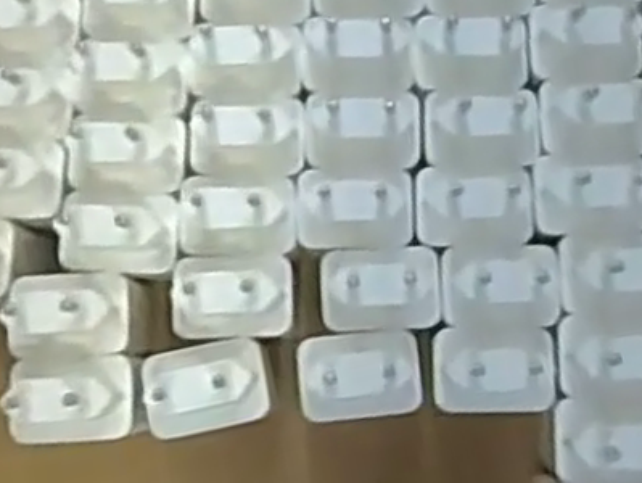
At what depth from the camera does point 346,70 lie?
1.250ft

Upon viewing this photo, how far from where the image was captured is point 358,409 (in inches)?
14.44

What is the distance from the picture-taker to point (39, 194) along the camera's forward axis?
0.376 metres

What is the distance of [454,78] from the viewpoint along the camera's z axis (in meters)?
0.380

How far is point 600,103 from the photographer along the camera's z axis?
14.12 inches

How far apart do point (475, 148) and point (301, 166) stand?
2.38 inches

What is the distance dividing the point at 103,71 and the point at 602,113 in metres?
0.166

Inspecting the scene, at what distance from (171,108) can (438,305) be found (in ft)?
0.374

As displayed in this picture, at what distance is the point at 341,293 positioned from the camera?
1.145 feet

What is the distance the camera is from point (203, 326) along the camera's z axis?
0.373 meters

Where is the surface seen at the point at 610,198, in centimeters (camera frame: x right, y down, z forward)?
(9.4, -1.4, 35.4)

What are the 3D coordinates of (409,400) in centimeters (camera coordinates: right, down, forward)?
(2.9, 5.1, 36.6)

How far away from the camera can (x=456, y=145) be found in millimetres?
379

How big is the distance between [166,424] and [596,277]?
14.7cm

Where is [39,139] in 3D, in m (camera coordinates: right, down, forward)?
(-0.097, -0.035, 0.381)

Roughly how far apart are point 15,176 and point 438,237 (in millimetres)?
141

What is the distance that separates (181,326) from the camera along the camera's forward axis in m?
0.375

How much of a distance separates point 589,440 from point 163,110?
178 millimetres
